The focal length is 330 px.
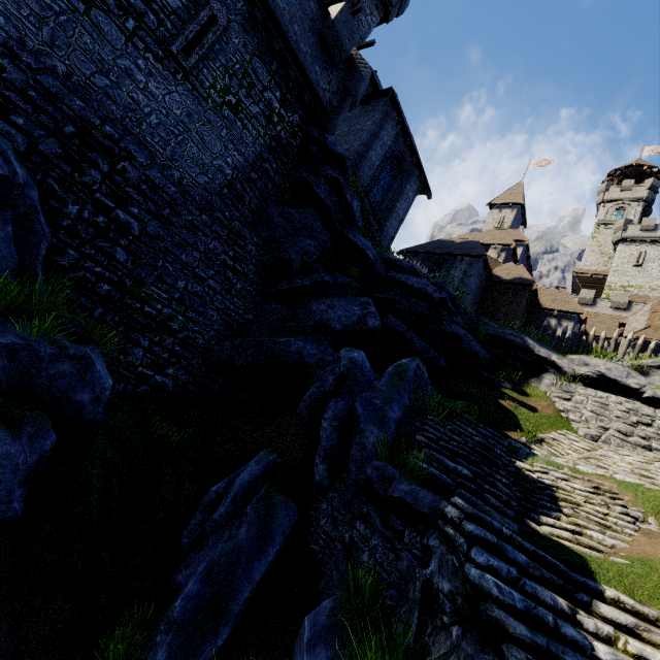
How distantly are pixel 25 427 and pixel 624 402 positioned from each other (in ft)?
64.0

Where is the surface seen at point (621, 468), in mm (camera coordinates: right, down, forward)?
(8704, 4144, 9859)

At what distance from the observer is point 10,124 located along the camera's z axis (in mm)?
7879

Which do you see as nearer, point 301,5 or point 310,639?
point 310,639

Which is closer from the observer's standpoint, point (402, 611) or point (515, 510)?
point (402, 611)

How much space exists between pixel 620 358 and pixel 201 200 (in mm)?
20407

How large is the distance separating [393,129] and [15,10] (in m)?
15.6

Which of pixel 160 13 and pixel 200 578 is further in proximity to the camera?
pixel 160 13

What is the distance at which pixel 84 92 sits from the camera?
901 centimetres

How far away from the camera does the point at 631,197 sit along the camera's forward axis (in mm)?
48969

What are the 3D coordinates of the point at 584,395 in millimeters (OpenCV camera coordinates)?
(11356, 2925, 14742)

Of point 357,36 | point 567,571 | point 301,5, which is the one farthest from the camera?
point 357,36

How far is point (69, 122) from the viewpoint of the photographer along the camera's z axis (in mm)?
8625

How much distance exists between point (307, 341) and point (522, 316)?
19375 millimetres

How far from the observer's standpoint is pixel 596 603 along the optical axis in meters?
4.54

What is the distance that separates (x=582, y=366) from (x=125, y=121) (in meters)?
20.3

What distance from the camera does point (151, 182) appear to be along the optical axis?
1028cm

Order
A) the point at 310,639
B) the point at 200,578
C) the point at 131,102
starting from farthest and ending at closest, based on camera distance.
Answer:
the point at 131,102 → the point at 200,578 → the point at 310,639

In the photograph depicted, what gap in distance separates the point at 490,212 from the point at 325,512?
43050 mm

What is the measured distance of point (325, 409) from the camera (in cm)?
955

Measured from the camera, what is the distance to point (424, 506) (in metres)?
5.04

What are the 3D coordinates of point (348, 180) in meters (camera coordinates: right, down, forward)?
(0.84, -6.93, 15.34)

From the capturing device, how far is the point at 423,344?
15227 millimetres
